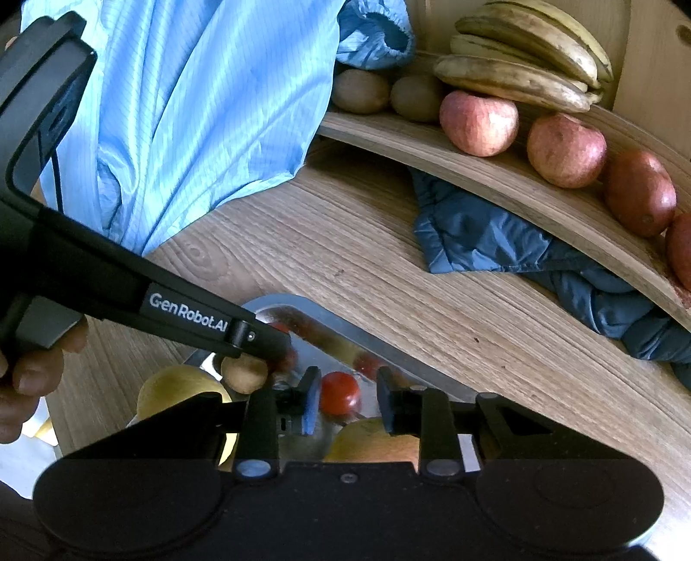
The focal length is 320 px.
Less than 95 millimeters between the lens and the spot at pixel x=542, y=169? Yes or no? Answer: no
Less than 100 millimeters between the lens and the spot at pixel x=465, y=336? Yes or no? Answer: no
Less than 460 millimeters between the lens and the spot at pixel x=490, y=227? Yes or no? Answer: yes
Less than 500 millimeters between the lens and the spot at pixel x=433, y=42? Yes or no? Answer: yes
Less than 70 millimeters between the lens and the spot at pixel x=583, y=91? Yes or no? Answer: no
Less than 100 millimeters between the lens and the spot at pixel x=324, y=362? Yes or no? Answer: no
